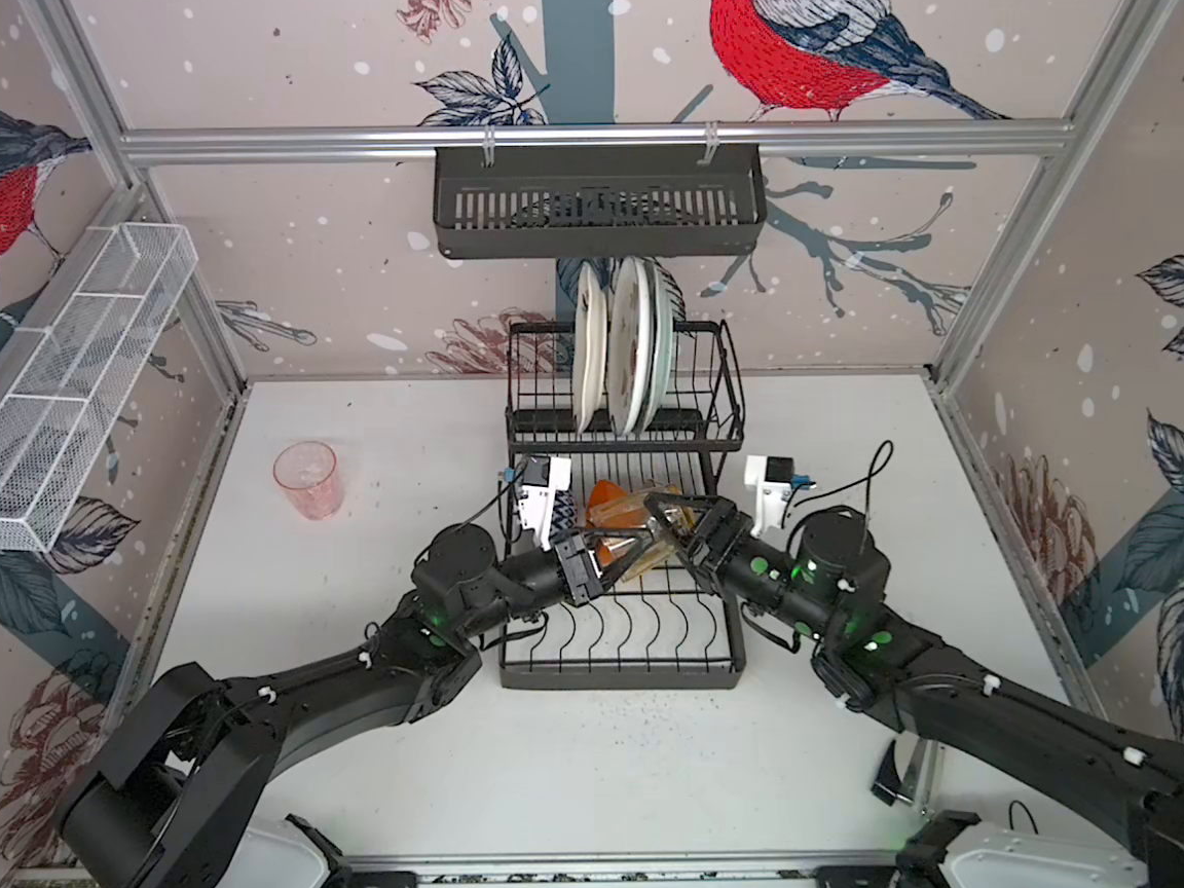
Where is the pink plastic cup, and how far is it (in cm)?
(311, 474), 102.1 cm
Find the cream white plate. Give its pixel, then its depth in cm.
(590, 315), 76.2 cm
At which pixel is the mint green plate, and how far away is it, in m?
(649, 302), 0.768 m
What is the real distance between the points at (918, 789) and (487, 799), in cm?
46.9
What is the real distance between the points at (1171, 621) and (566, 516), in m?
0.672
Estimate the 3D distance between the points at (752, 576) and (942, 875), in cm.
29.1
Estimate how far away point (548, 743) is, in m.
0.862
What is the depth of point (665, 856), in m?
0.799
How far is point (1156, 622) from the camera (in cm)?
83.2
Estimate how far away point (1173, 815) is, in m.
0.424
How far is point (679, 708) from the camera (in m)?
0.885
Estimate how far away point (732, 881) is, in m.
0.776
